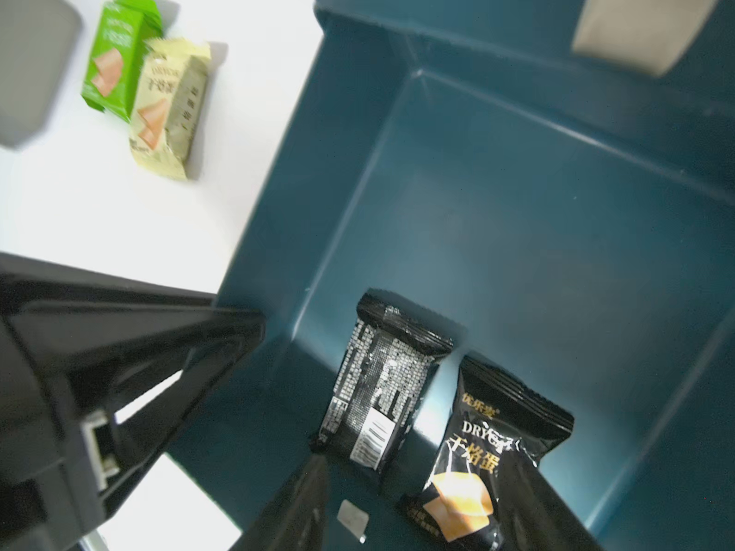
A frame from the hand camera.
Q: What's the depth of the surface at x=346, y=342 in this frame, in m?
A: about 0.172 metres
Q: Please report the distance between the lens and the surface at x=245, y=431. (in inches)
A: about 6.1 inches
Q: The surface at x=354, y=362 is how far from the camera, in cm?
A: about 15.7 centimetres
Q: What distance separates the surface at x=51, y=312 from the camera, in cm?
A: about 8.3 centimetres
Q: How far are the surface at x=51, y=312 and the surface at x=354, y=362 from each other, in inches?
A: about 4.4 inches
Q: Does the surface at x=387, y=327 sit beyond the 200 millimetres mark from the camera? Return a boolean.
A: false
